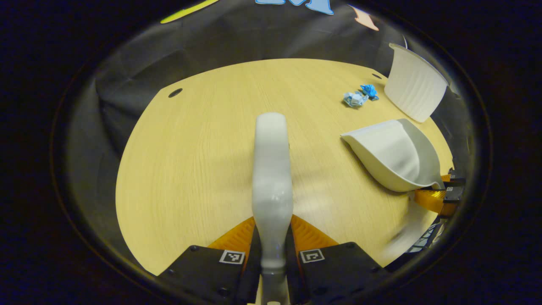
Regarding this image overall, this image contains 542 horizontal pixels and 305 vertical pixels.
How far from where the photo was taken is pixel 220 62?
1.292 feet

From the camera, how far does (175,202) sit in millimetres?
153

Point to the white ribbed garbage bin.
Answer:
(415, 87)

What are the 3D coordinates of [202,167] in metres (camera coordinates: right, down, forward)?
(-0.103, 0.022, 0.184)

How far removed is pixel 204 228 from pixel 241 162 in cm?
11.6

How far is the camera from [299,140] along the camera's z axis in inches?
8.04

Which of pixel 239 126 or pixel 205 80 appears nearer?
pixel 239 126

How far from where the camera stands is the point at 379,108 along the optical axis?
252mm

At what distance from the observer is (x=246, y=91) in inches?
10.94

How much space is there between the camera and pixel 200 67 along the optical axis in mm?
380

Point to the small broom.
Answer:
(272,169)

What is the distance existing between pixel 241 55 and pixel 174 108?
357mm

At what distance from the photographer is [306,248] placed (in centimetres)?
7.4

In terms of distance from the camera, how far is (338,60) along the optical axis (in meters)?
0.450

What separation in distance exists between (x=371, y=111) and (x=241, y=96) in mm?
304

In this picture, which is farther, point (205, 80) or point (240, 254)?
point (205, 80)

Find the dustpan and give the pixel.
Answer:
(394, 154)

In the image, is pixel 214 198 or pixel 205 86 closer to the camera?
pixel 214 198

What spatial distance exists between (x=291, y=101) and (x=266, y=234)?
0.848 feet

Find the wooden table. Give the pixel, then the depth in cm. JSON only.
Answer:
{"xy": [190, 161], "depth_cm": 18.9}

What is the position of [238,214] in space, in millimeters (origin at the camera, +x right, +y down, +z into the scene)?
(-40, 84, 148)
